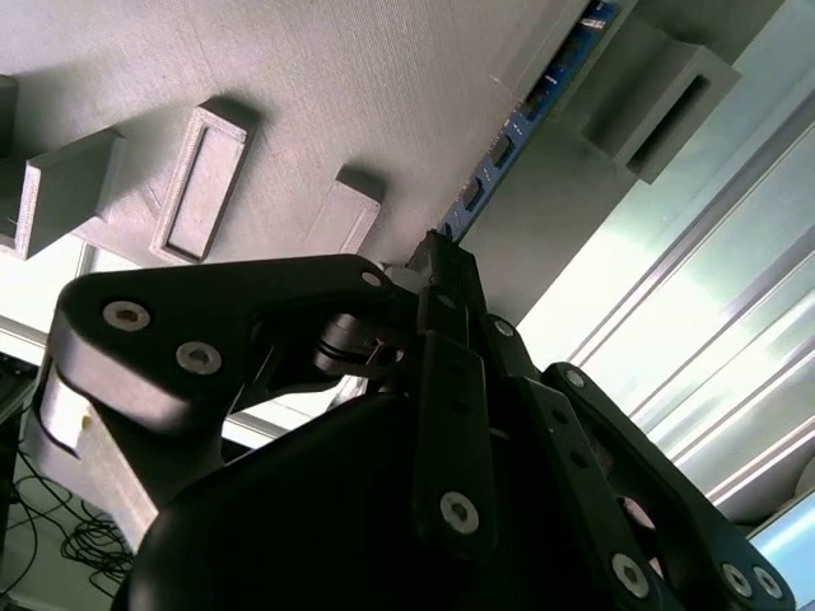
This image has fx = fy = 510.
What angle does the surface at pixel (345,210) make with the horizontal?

11 degrees

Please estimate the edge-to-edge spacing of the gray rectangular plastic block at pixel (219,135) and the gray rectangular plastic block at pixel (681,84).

10.6 cm

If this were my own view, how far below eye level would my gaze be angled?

59 degrees

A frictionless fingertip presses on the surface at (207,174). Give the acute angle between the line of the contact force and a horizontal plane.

87 degrees

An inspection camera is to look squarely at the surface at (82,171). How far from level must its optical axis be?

2 degrees

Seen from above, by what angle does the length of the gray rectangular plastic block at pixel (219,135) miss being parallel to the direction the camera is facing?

29 degrees

